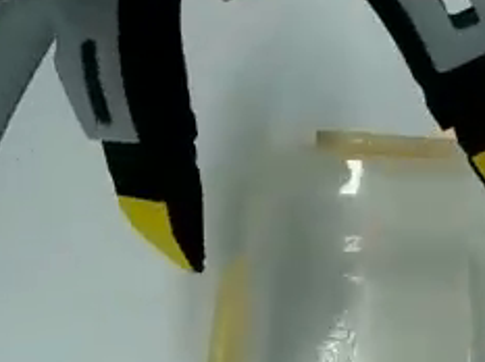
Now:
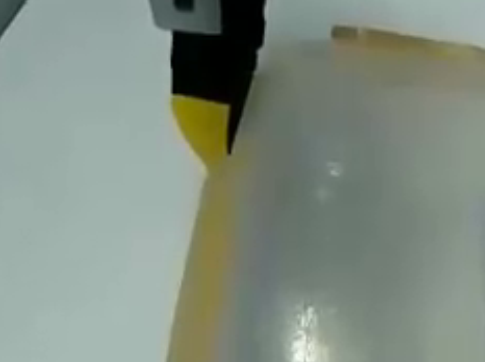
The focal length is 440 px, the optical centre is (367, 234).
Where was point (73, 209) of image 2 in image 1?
[97, 274]
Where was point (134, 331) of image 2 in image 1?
out of view
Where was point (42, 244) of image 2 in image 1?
[72, 306]
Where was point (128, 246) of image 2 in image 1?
[146, 307]
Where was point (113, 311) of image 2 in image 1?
out of view
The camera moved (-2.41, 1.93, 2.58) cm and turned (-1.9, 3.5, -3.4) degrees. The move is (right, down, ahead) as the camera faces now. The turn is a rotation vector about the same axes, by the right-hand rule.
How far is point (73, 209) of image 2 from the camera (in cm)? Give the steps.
Same point in image 1: (97, 274)
Lens distortion: too large to triangulate
Estimated depth: about 18.7 cm
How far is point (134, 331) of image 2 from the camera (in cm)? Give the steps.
Same point in image 1: out of view, so can't triangulate
Estimated depth: about 16.9 cm
